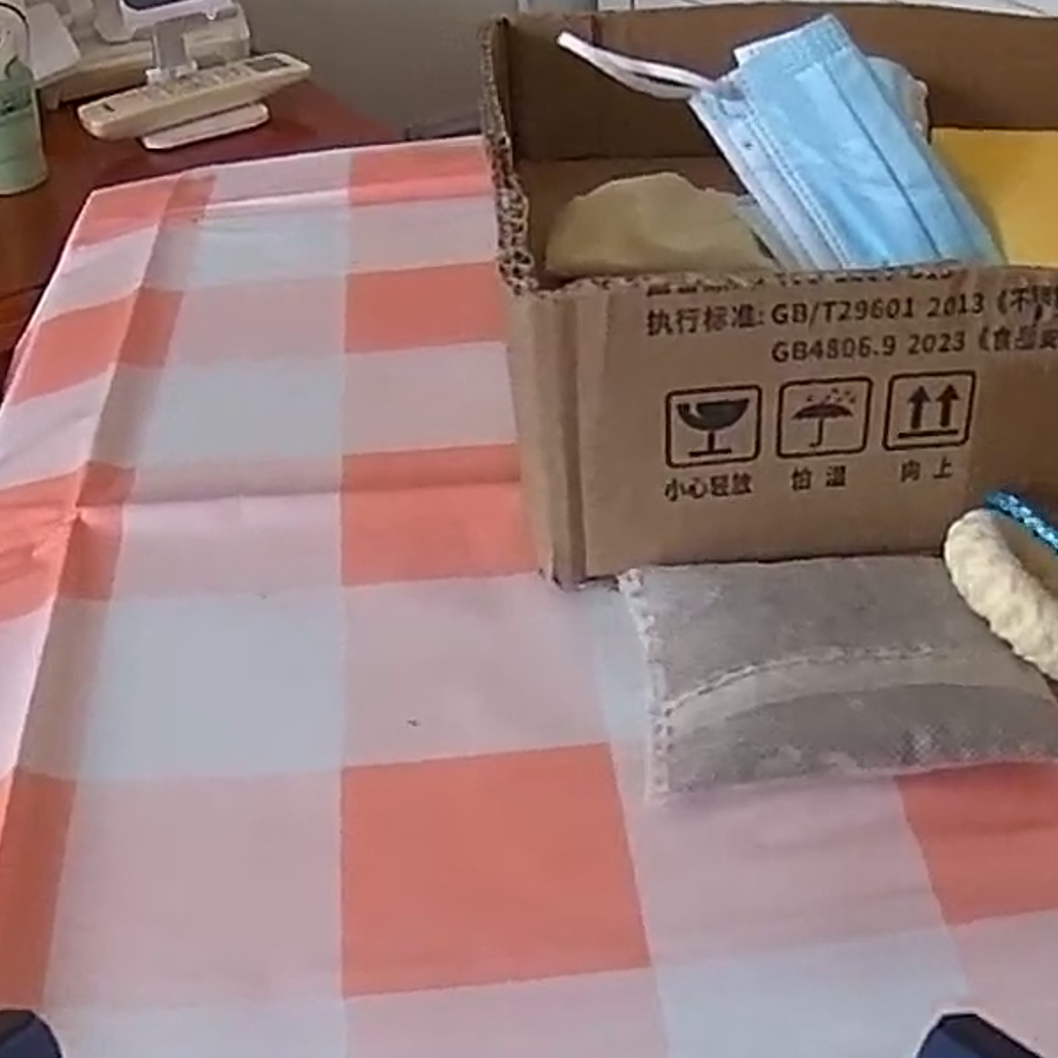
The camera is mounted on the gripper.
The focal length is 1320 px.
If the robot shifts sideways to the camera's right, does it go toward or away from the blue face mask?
toward
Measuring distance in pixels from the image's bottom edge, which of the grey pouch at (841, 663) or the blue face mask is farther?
the blue face mask
